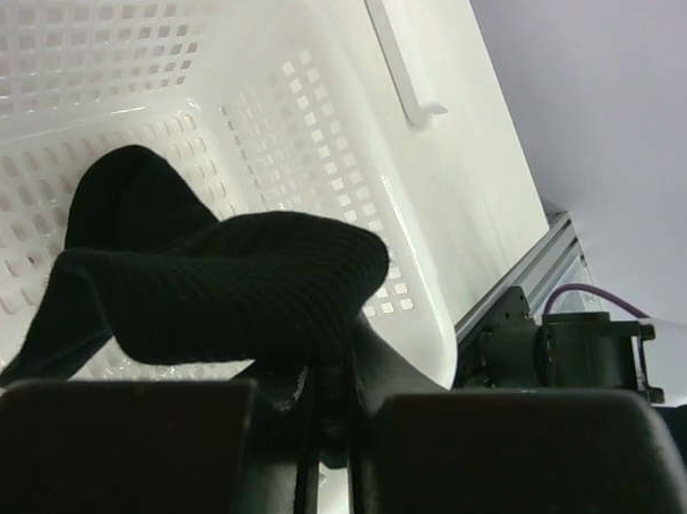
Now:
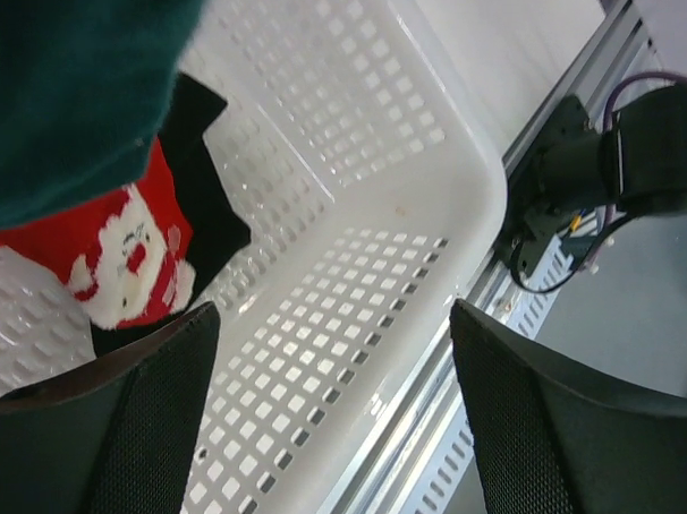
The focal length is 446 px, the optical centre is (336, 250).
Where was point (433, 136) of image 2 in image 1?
[404, 303]
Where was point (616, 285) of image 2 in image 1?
hidden
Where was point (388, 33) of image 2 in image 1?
[384, 216]
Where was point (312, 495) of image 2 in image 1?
out of view
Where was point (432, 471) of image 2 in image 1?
out of view
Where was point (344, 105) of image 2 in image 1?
hidden
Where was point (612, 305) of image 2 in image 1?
hidden
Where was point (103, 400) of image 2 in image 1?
on the gripper
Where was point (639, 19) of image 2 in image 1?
[575, 237]
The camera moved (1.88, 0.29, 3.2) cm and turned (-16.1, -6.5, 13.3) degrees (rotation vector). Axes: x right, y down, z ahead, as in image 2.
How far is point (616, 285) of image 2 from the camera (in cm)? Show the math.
Match in image 1: hidden, so can't triangulate
Depth by eye ≈ 48.5 cm
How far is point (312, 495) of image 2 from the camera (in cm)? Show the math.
Match in image 1: out of view, so can't triangulate
Depth by eye ≈ 16.4 cm
